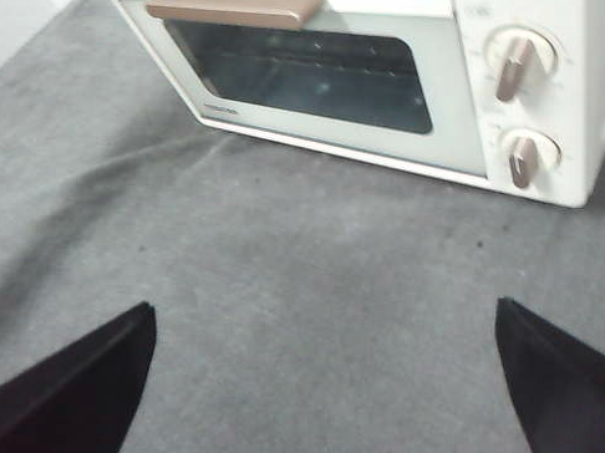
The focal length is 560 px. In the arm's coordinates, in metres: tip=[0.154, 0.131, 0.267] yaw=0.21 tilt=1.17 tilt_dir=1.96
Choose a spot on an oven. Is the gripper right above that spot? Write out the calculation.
Oven: pixel (413, 36)
Going straight down, the gripper lands: below the image
Offset right in the image: about 0.021 m
Offset up in the image: about 0.223 m
Image right, in the arm's axes = (cos(yaw), sin(yaw)) = (cos(0.21), sin(0.21)) = (0.978, 0.208)
Image up, in the arm's axes = (-sin(yaw), cos(yaw)) = (-0.208, 0.978)
Move = offset right * image right + offset up * image up = 0.021 * (0.978, 0.208) + 0.223 * (-0.208, 0.978) = (-0.026, 0.222) m
Target = tip + move = (0.154, 0.131) + (-0.026, 0.222) = (0.128, 0.353) m
Distance to move = sqrt((-0.026)^2 + 0.222^2) = 0.224 m
Lined up (within 0.02 m)? 0.224 >= 0.02, so no
